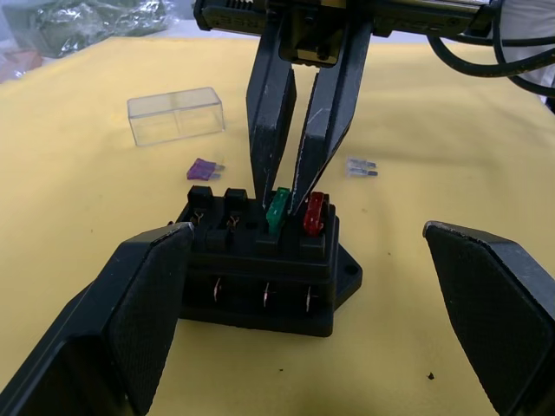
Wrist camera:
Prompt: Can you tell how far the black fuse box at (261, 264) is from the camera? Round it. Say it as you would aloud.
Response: twelve centimetres

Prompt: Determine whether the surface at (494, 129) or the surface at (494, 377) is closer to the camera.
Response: the surface at (494, 377)

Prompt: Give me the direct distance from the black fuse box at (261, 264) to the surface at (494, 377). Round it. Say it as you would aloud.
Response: seven centimetres

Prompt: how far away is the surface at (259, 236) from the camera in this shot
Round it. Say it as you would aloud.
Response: twelve centimetres

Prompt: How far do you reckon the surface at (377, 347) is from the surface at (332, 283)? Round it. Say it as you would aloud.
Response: three centimetres

